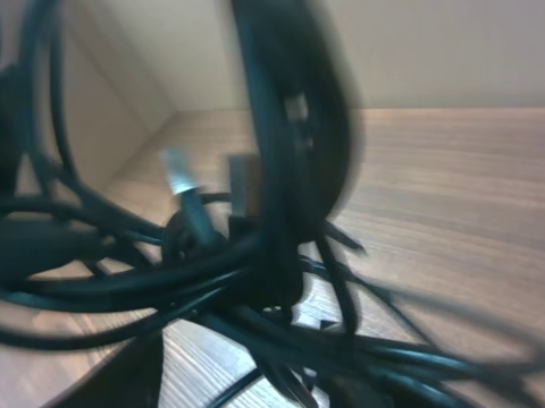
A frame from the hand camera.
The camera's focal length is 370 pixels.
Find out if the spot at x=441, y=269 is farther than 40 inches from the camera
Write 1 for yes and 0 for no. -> 0
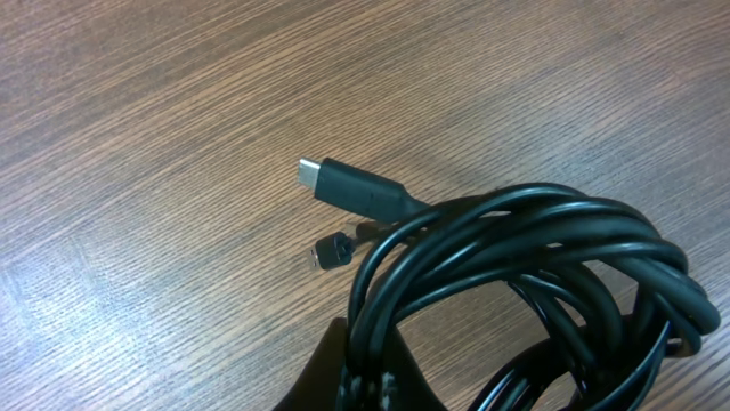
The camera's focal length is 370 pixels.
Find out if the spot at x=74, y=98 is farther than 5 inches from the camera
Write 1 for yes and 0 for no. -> 1
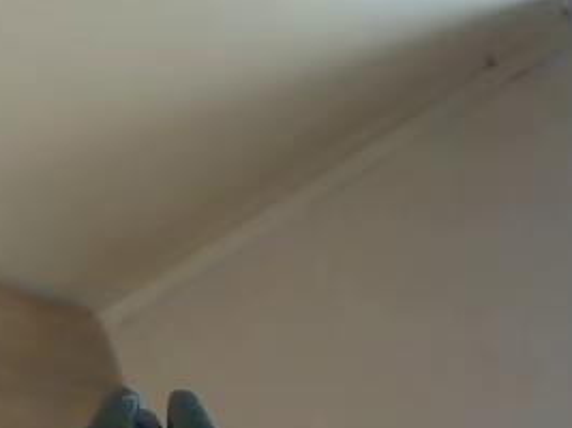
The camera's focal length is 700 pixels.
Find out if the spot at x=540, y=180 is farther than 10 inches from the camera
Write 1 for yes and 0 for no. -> 1
